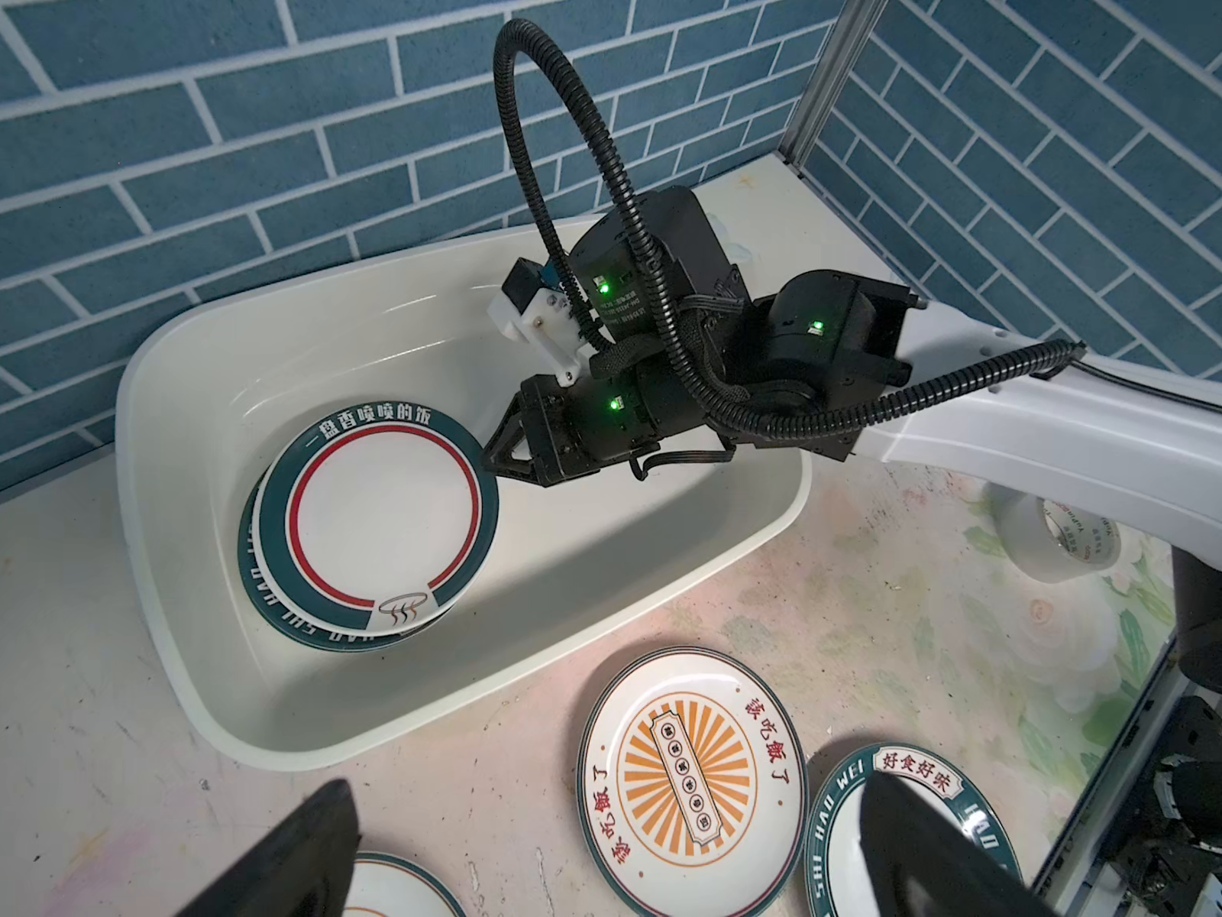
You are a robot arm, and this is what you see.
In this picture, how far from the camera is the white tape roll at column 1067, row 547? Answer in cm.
about 54.0cm
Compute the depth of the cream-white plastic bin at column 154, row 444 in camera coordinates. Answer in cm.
about 35.0cm
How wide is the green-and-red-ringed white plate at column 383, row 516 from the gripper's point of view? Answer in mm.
about 176mm
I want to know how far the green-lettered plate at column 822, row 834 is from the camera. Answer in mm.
about 394mm
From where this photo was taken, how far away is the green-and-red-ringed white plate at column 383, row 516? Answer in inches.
about 16.6in
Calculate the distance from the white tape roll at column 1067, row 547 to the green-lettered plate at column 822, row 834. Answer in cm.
about 40.1cm
